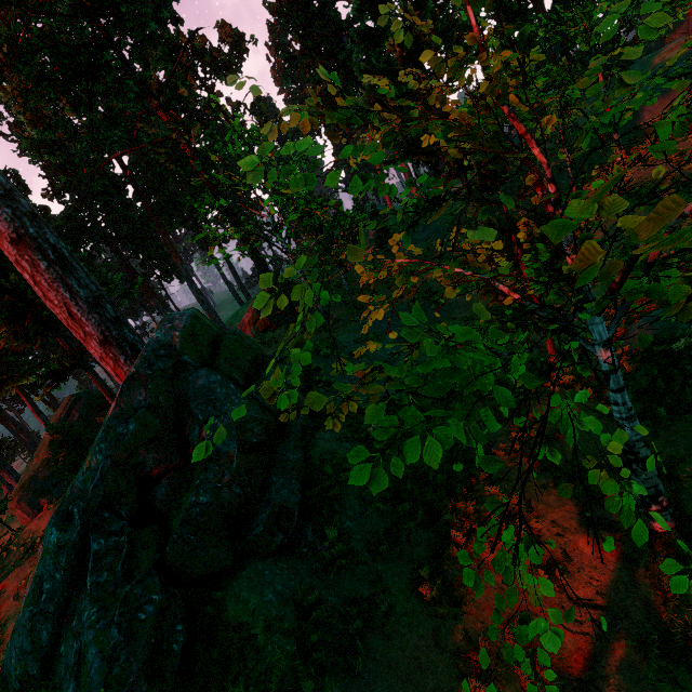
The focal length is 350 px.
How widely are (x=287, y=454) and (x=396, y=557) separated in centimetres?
315

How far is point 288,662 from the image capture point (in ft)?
16.4

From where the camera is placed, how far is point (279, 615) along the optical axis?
560 cm

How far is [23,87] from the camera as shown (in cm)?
2861

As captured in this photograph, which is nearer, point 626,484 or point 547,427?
point 626,484

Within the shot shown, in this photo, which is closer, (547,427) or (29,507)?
(547,427)

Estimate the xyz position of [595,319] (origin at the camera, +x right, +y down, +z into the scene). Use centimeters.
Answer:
(280, -30, 388)

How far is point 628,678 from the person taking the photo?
4039 mm

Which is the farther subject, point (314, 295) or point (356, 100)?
point (356, 100)

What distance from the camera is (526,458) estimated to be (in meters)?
7.01

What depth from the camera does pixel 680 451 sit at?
5602 mm

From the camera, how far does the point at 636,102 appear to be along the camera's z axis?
191cm

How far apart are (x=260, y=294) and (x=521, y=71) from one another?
9.49ft

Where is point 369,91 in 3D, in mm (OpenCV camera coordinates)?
(1278, -13994, 19016)

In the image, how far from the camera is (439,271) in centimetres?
463

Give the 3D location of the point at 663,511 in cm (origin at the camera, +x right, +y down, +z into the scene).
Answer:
(440, 230, 480)

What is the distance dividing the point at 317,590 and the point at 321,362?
808 cm

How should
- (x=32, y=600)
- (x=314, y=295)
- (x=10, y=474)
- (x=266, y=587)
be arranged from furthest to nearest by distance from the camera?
(x=10, y=474), (x=32, y=600), (x=266, y=587), (x=314, y=295)

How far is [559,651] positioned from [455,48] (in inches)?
271

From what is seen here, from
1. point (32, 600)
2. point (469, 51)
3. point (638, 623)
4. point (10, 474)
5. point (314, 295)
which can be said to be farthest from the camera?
point (10, 474)

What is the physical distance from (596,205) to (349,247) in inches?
49.9

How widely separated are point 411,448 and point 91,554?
7420 mm

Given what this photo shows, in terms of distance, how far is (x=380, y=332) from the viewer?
17.0 m
